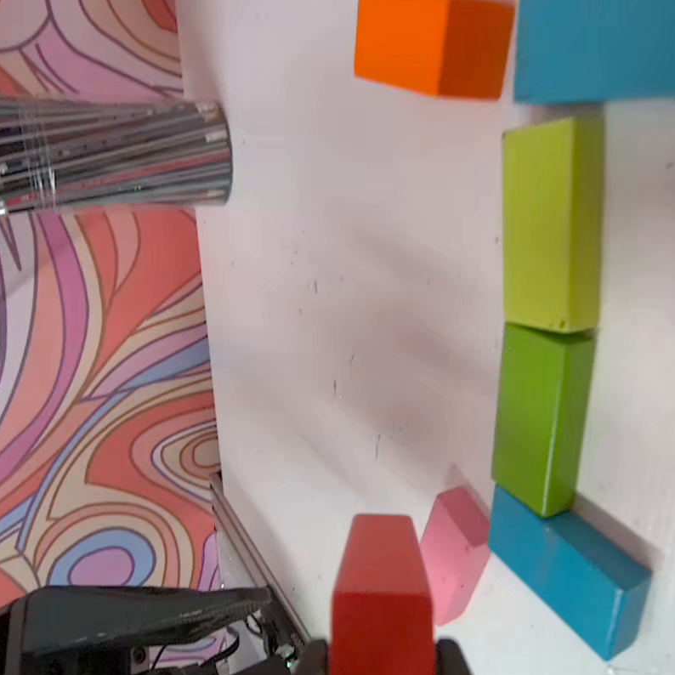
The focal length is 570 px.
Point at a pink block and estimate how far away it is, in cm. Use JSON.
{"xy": [456, 528], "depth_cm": 24.8}
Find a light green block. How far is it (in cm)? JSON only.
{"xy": [553, 152], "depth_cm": 17.4}
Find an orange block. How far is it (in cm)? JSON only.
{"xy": [433, 42], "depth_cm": 19.0}
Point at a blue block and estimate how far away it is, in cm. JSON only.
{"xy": [626, 32], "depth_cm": 14.6}
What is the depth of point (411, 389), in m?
0.29
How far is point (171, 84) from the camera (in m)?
0.62
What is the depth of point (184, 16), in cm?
53.5
